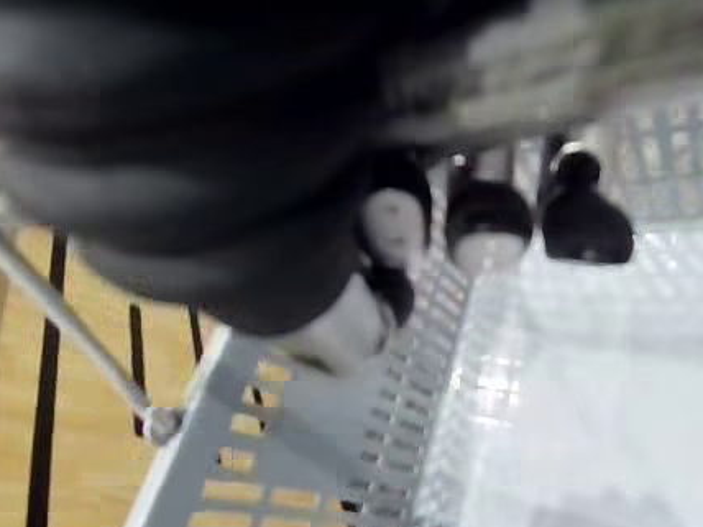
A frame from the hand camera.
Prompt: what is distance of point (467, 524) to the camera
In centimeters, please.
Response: 30.4 centimeters

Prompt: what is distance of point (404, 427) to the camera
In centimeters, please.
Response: 32.2 centimeters

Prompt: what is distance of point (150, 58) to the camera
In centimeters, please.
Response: 4.7 centimeters

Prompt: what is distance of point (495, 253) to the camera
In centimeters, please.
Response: 9.9 centimeters

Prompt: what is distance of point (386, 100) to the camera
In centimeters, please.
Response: 7.1 centimeters

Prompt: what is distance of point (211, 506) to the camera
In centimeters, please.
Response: 20.6 centimeters

